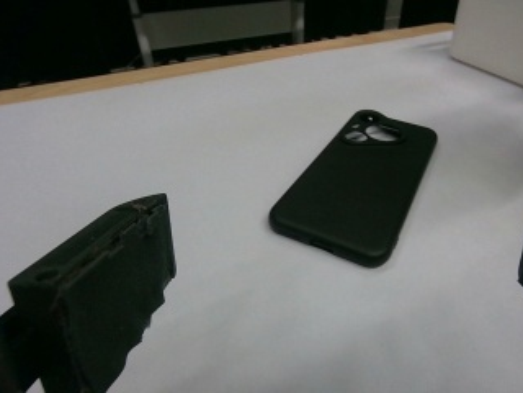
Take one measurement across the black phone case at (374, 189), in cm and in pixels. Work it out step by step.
Real size ≈ 7.5 cm
Opposite edges: (311, 163), (411, 204)
Size in the image = sqrt((411 - 311)^2 + (204 - 163)^2) = 108 px
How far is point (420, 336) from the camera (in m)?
0.166
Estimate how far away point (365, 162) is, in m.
0.258
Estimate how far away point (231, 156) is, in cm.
27.5
